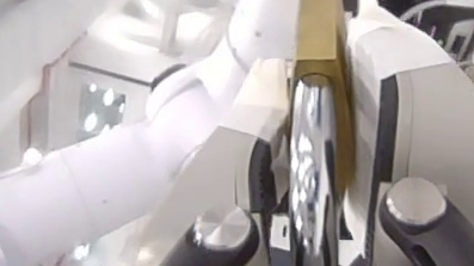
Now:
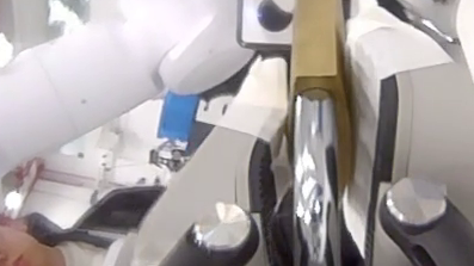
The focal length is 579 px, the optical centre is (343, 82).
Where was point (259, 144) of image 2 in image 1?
on the gripper
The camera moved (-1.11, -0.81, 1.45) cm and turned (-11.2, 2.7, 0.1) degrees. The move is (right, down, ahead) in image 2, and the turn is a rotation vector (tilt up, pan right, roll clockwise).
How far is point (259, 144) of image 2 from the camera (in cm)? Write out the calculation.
Match in image 1: it moves with the camera, so can't triangulate
Depth by eye ~ 10.1 cm
